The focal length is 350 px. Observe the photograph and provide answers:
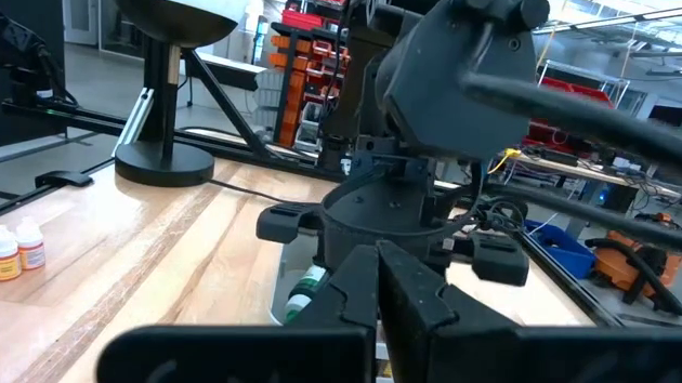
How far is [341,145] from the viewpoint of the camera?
72.5 centimetres

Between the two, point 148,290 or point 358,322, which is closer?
point 358,322

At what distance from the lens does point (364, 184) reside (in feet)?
0.731

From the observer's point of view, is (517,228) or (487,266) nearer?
(487,266)

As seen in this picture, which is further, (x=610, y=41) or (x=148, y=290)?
(x=610, y=41)

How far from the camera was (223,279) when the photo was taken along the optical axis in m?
0.369

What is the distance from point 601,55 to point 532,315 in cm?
493.2

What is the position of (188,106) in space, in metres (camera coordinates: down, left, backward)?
(-0.885, 1.584, -3.672)

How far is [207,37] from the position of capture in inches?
20.49

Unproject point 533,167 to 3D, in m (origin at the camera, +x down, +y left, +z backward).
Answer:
(-0.161, -1.270, -2.318)

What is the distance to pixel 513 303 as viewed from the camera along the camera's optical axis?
1.489 feet

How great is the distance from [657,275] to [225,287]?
287.8 centimetres

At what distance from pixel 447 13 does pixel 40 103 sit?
824 mm

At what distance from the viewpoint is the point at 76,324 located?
0.279 metres

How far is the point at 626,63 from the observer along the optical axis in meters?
3.995

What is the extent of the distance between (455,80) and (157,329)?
0.144 metres

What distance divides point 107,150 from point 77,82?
1.348 metres

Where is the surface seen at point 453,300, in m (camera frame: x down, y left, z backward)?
(0.021, -0.022, -0.068)

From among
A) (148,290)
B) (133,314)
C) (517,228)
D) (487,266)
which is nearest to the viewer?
(487,266)

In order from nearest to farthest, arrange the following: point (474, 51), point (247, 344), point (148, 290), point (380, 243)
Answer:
point (247, 344) < point (380, 243) < point (474, 51) < point (148, 290)

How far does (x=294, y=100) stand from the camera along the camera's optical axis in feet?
7.849

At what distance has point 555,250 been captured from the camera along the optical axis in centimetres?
234.6

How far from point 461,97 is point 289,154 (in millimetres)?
647
